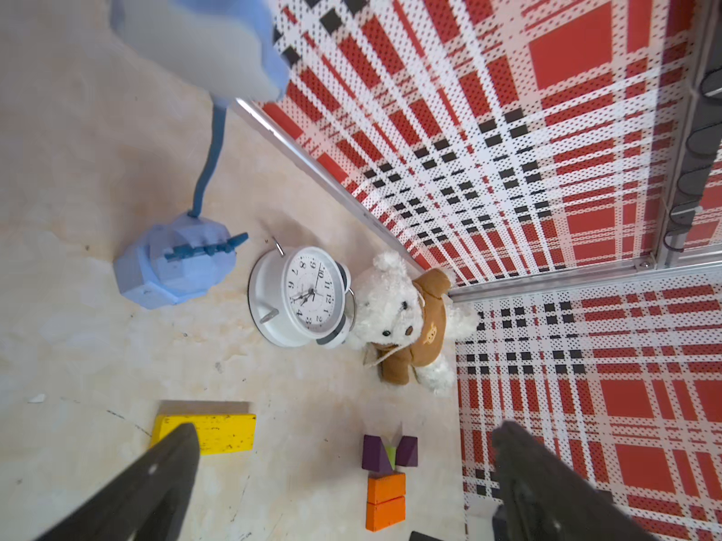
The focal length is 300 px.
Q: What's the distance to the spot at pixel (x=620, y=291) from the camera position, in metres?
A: 0.720 metres
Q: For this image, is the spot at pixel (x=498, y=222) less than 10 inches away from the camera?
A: no
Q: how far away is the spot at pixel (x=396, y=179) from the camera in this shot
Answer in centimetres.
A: 55.8 centimetres
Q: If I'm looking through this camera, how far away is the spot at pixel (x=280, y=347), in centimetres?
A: 35.7 centimetres
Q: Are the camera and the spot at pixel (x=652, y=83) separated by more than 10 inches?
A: yes
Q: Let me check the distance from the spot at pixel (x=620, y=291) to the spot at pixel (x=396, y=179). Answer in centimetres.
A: 57.8 centimetres
